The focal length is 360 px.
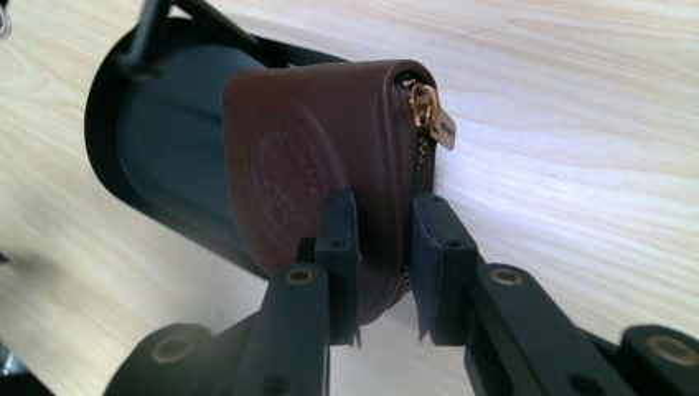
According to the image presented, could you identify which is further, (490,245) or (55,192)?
(55,192)

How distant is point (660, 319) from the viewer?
0.627ft

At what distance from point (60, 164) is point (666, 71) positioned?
483 mm

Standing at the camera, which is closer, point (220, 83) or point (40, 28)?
point (220, 83)

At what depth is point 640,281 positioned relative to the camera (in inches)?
7.67

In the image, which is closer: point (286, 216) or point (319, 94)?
point (319, 94)

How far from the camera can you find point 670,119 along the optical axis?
19.6cm

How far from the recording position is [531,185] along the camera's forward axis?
0.706ft

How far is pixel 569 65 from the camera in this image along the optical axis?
213 millimetres

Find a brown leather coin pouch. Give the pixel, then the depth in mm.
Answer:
[322, 165], 114 mm

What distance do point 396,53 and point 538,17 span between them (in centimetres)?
8.9

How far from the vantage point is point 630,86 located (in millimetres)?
203

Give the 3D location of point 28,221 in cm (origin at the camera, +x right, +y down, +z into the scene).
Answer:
(-32.0, 2.4, 35.5)

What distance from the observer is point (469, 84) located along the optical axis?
23.1 centimetres

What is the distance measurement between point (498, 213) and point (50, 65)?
445mm

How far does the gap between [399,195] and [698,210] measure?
0.20m

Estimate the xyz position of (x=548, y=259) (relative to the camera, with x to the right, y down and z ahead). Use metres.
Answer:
(0.117, 0.037, 0.210)

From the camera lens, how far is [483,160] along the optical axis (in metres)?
0.23
